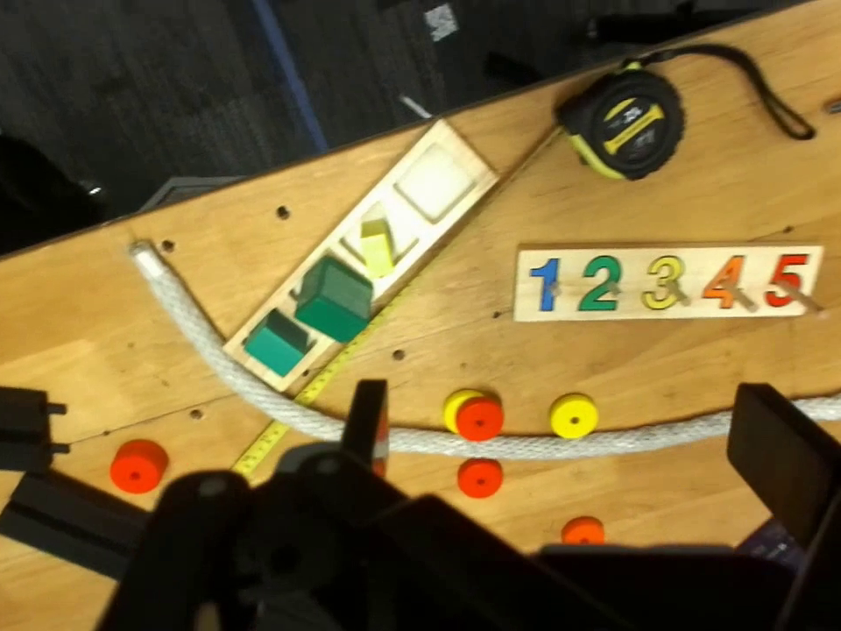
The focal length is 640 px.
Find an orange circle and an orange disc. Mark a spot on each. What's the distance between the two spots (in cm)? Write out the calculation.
Orange circle: pixel (479, 471), depth ~ 51.4 cm
Orange disc: pixel (141, 461), depth ~ 48.5 cm
Offset across the image ~ 25.7 cm
Depth offset = 51.4 - 48.5 = 2.9 cm
Total distance = sqrt(offset across the image**2 + depth offset**2) = sqrt(25.7**2 + 2.9**2) = 25.9 cm
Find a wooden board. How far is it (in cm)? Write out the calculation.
Location: (686, 281)
Opposite edges: (516, 284), (816, 279)
Size in the image = sqrt((816 - 516)**2 + (284 - 279)**2) = 300 px
Actual size ~ 21.9 cm
Distance = focal length * actual size / size in the image = 640 * 21.9 / 300 = 46.7 cm
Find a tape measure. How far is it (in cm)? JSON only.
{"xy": [619, 119], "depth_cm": 37.8}
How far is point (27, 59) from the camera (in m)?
1.220
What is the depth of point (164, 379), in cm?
47.6
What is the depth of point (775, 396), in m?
0.146
